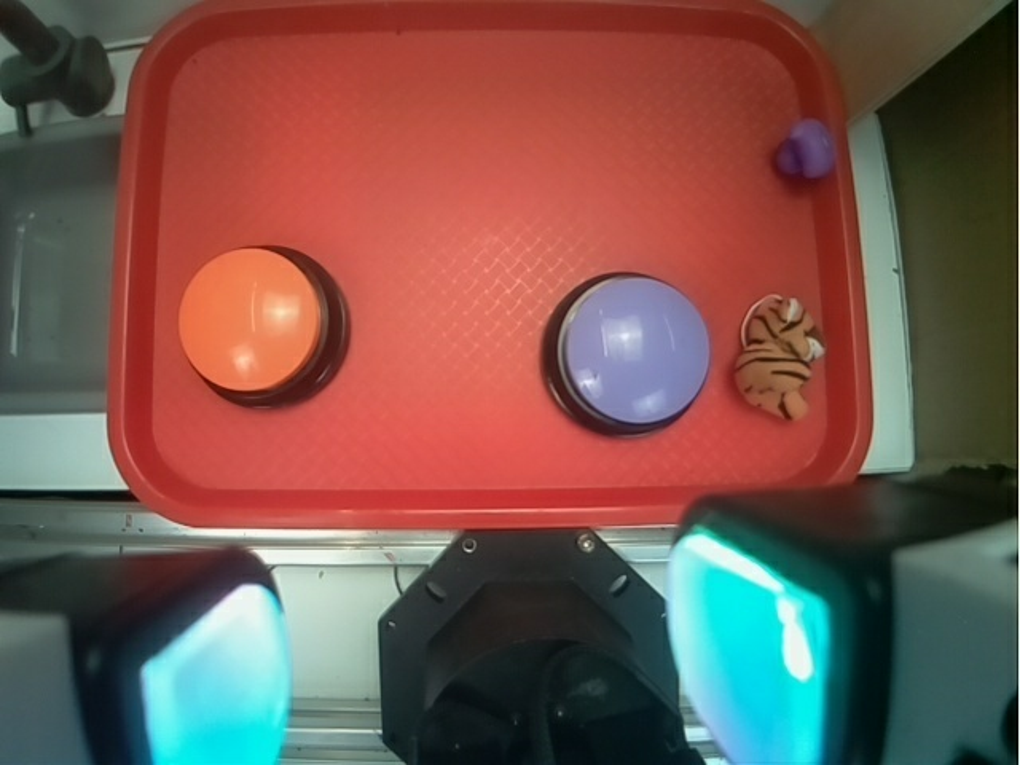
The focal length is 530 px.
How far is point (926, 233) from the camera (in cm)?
28.0
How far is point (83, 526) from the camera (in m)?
0.277
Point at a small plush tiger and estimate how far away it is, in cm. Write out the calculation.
Position in the image: (778, 356)
Endpoints: (764, 409), (794, 299)
Span in the image = √((794 - 764)² + (409 - 299)²) = 114 px
Real span ≈ 6.3 cm
Depth = focal length × real span / span in the image = 530 × 6.3 / 114 = 29.3 cm
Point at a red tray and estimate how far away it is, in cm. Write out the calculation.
Position in the image: (477, 176)
Endpoints: (115, 264), (861, 264)
Span in the image = 861 - 115 = 746 px
Real span ≈ 41.3 cm
Depth = focal length × real span / span in the image = 530 × 41.3 / 746 = 29.3 cm
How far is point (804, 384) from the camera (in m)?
0.276
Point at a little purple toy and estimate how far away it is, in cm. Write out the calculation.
Position in the image: (805, 152)
Endpoints: (778, 149), (834, 149)
Span in the image = 834 - 778 = 56 px
Real span ≈ 3.0 cm
Depth = focal length × real span / span in the image = 530 × 3.0 / 56 = 28.4 cm
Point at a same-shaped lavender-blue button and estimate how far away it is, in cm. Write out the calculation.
Position in the image: (638, 346)
Endpoints: (547, 354), (710, 354)
Span in the image = 710 - 547 = 163 px
Real span ≈ 8.0 cm
Depth = focal length × real span / span in the image = 530 × 8.0 / 163 = 26.0 cm
